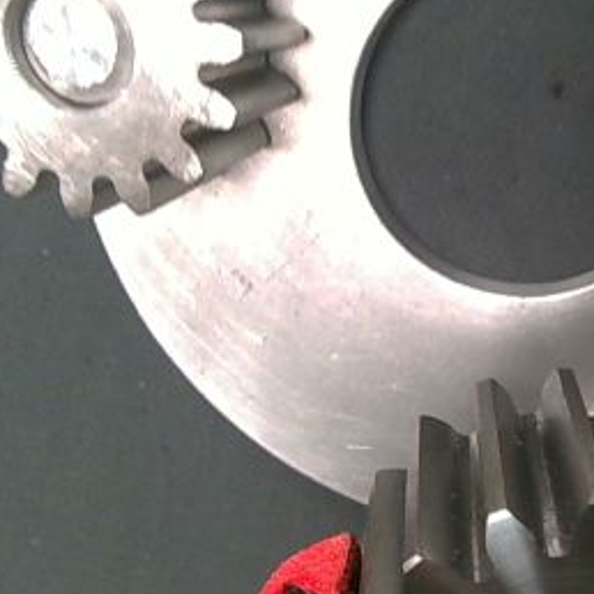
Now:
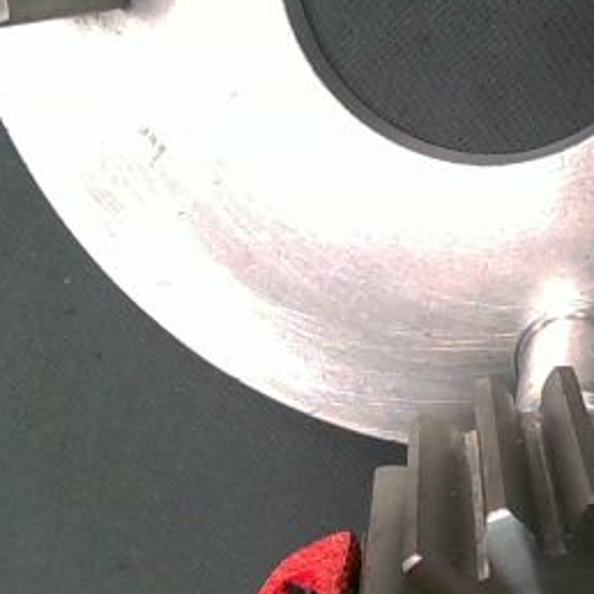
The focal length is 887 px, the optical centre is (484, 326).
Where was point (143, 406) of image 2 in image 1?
[211, 493]
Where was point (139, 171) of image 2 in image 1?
[222, 298]
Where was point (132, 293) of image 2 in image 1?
[211, 400]
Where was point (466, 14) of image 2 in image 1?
[506, 168]
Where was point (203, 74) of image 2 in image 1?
[282, 220]
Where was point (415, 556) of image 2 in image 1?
on the gripper
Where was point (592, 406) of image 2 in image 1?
on the gripper
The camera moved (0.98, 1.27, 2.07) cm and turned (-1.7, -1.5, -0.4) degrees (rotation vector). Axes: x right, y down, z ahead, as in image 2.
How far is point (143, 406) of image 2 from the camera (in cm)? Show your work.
In image 1: (211, 493)
Lens distortion: small
Without the rotation = (211, 493) rotated by (1.7, 1.5, 0.4) degrees = (236, 463)
Shift in x = 236 - 143 = 93 px
Pixels from centre = 236 - 484 = -248 px
Depth = (focal length * move right - pixels from centre * move ahead) / shift = (887 * 0.98 - (-248) * 2.07) / 93 = (869.26 - (-513.36)) / 93 = 1382.62 / 93 = 14.9 cm
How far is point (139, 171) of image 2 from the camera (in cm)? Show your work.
In image 1: (222, 298)
Lens distortion: small
Without the rotation = (222, 298) rotated by (1.7, 1.5, 0.4) degrees = (247, 270)
Shift in x = 247 - 139 = 108 px
Pixels from centre = 247 - 484 = -237 px
Depth = (focal length * move right - pixels from centre * move ahead) / shift = (887 * 0.98 - (-237) * 2.07) / 108 = (869.26 - (-490.59)) / 108 = 1359.85 / 108 = 12.6 cm
